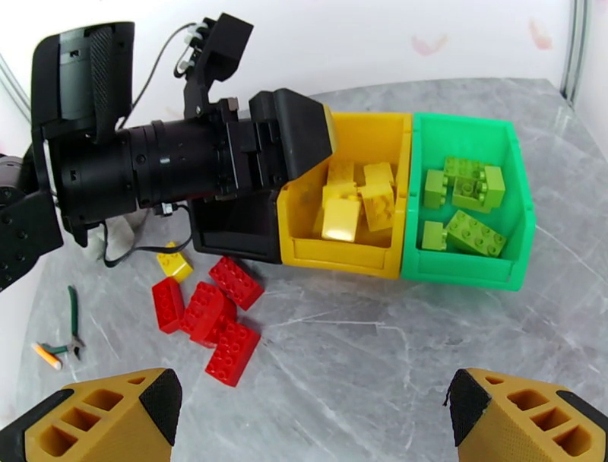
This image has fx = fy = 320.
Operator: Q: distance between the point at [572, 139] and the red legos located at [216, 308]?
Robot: That's roughly 54.9 cm.
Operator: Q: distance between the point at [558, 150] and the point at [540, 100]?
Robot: That's roughly 13.1 cm.
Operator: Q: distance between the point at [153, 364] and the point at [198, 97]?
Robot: That's roughly 31.0 cm.
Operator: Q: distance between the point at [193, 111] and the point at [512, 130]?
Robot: That's roughly 31.6 cm.
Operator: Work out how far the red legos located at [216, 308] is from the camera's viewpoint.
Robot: Maybe 31.7 cm.
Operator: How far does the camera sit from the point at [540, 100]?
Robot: I'd say 40.1 cm.
